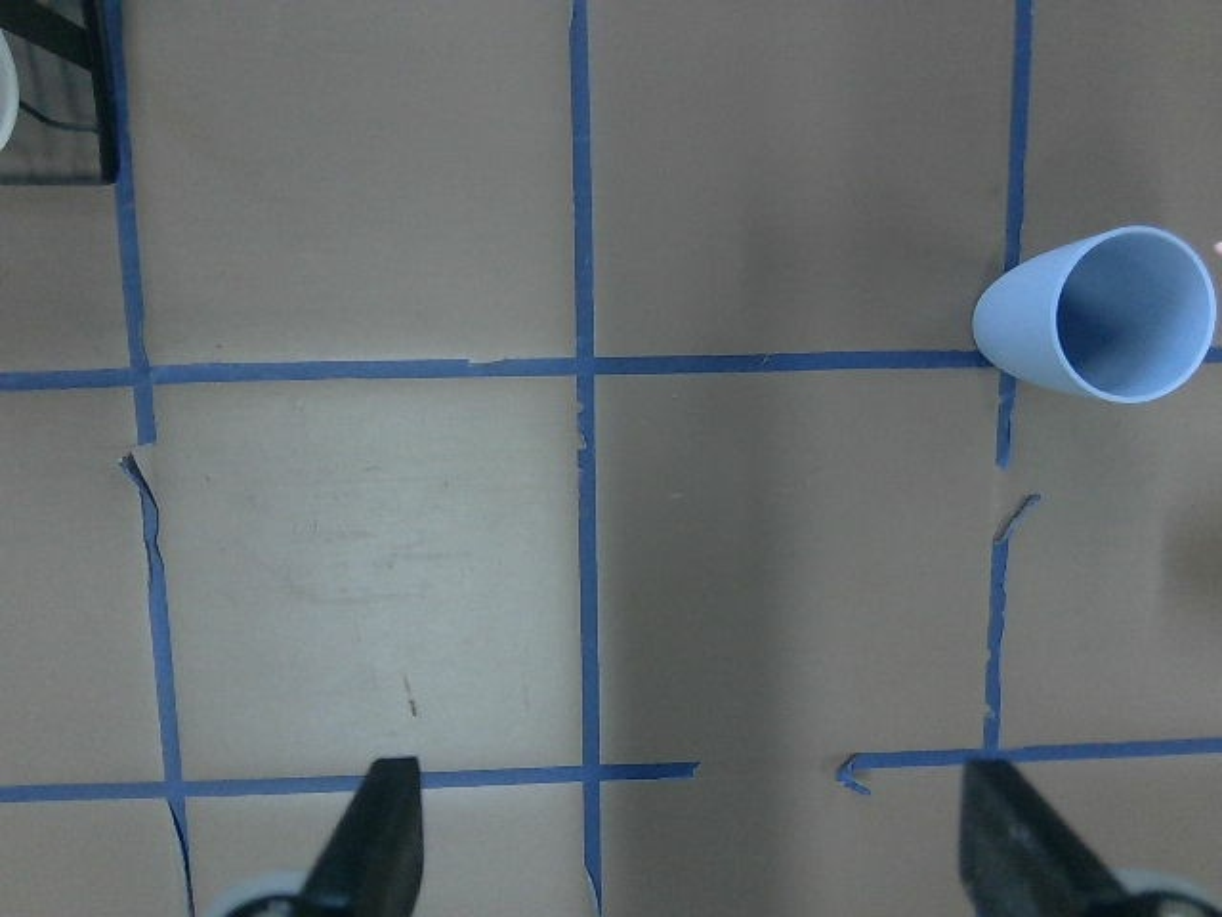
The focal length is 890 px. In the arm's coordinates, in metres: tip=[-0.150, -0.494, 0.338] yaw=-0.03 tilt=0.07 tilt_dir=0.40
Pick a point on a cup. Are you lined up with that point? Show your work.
Cup: pixel (1104, 316)
Where the gripper would land: (606, 512)
Error right in the image ≈ 0.266 m
Error up in the image ≈ 0.104 m
Image right, in the arm's axes = (cos(yaw), sin(yaw)) = (cos(-0.03), sin(-0.03)) = (1.000, -0.030)
Image up, in the arm's axes = (-sin(yaw), cos(yaw)) = (0.030, 1.000)
Move = error right × image right + error up × image up = 0.266 × (1.000, -0.030) + 0.104 × (0.030, 1.000) = (0.269, 0.096) m
New position = tip + move = (-0.150, -0.494) + (0.269, 0.096) = (0.119, -0.398) m
Distance to move = √(0.269² + 0.096²) = 0.286 m
Lined up (within 0.02 m)? 0.286 ≥ 0.02, so no
